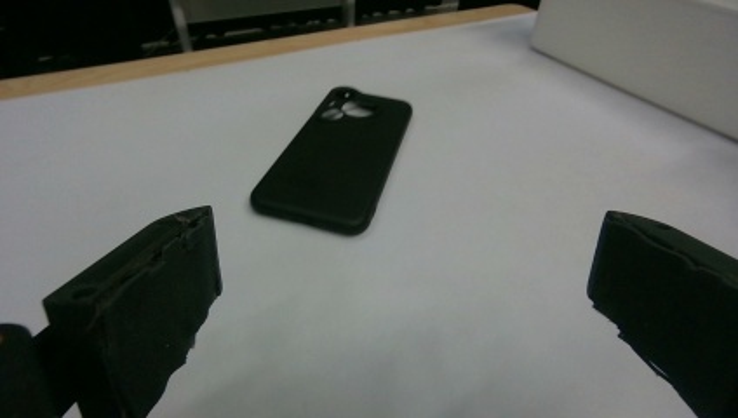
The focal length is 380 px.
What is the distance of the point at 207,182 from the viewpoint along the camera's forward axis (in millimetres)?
257

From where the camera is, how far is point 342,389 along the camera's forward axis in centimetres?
16.4

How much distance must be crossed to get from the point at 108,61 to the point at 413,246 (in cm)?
178.6

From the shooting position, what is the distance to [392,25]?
0.563 m

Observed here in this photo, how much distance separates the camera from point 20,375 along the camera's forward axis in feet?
0.156

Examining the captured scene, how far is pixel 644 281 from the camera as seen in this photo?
7.6cm

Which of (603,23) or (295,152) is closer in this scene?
(295,152)

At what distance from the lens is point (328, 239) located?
0.743ft

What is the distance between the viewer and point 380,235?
23.1 centimetres

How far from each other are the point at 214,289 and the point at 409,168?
0.210 metres

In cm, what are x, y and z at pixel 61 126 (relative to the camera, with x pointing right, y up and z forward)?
(-24.0, 6.5, 29.3)

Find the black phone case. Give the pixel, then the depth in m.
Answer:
[336, 159], 0.267 m

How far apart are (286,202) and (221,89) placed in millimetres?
181

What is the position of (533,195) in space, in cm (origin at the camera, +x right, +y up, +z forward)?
(11.6, 1.0, 26.7)

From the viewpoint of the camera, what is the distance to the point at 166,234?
7.6 centimetres

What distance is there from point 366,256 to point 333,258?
19 millimetres

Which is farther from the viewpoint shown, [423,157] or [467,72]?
[467,72]

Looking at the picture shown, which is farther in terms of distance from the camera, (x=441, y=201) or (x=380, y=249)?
(x=441, y=201)
